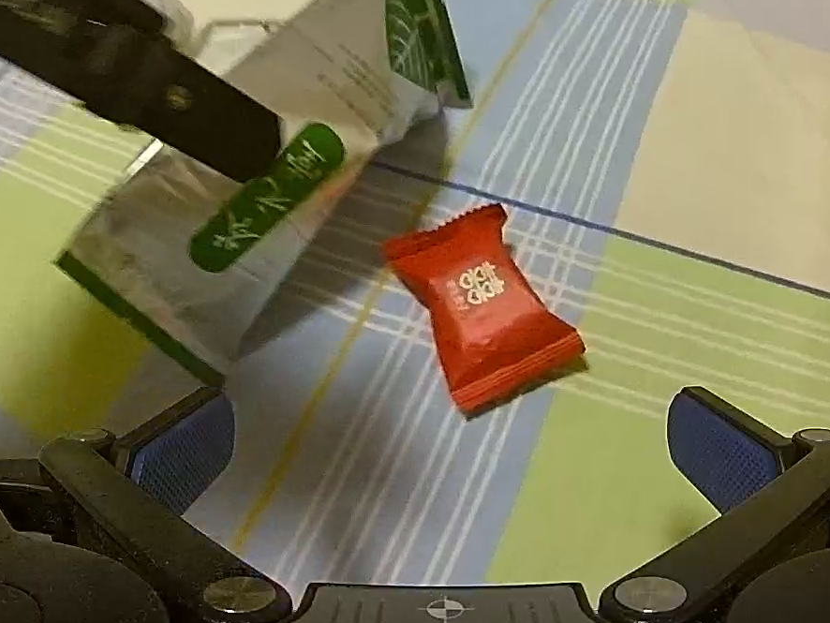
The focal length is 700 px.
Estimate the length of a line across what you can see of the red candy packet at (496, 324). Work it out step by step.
Actual size ≈ 6.7 cm
Opposite edges: (448, 223), (525, 385)
Size in pixels = √((525 - 448)² + (385 - 223)²) = 179 px
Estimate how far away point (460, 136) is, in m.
0.32
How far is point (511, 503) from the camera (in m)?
0.21
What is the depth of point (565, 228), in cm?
28.4
